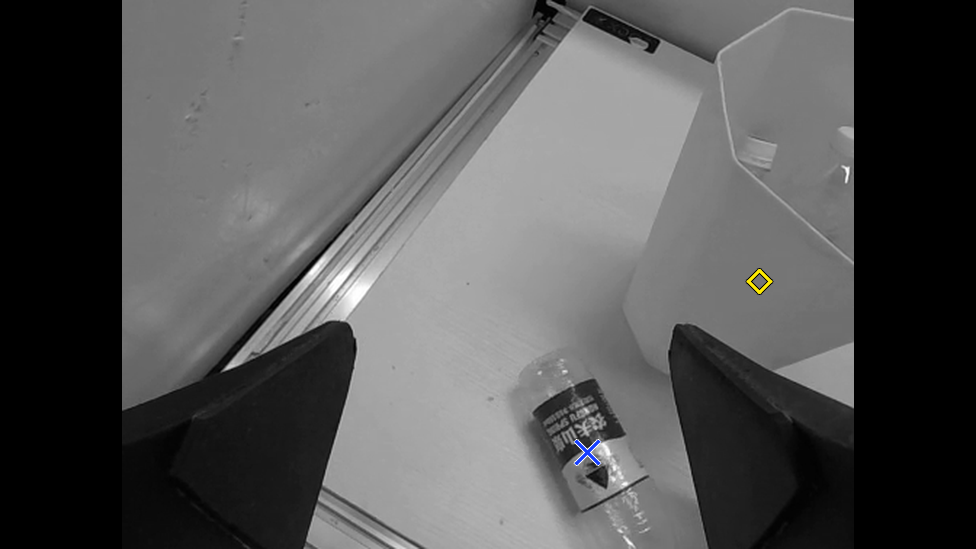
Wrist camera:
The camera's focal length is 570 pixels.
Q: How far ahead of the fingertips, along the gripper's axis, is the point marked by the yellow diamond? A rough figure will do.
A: approx. 0.14 m
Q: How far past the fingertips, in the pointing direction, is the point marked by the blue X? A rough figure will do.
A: approx. 0.10 m
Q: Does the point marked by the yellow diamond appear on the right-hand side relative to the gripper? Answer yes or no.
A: yes
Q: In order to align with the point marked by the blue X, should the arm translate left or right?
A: right
